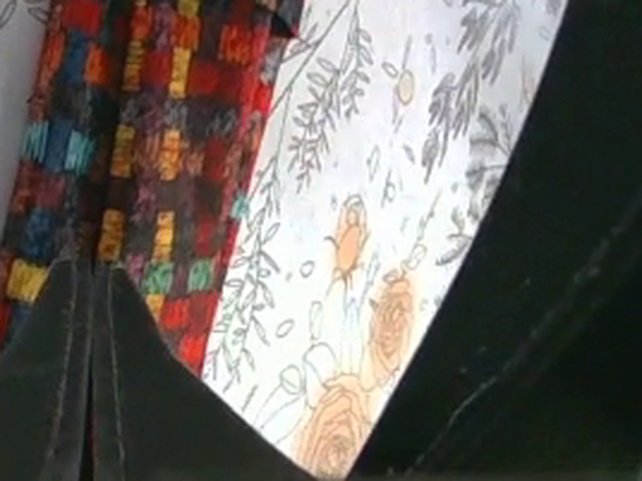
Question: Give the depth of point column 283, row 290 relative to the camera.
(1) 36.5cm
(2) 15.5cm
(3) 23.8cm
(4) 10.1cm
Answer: 3

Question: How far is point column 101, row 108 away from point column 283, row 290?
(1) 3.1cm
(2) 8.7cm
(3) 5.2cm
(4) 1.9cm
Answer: 2

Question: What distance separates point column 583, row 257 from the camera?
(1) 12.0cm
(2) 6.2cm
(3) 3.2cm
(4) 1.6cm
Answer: 1

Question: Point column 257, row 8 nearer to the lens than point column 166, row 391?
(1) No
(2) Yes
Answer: 1

